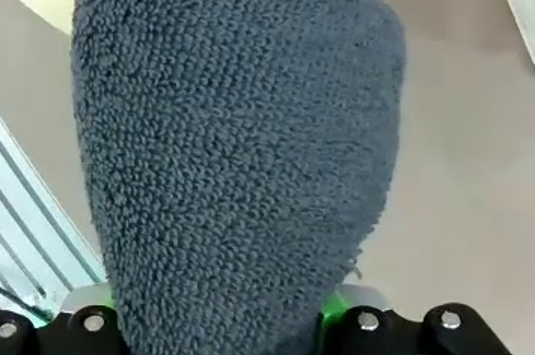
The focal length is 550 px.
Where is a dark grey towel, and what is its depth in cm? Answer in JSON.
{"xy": [237, 74], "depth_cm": 9.6}
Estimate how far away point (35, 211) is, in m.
0.497
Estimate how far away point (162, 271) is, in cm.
9.9
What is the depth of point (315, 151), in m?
0.102
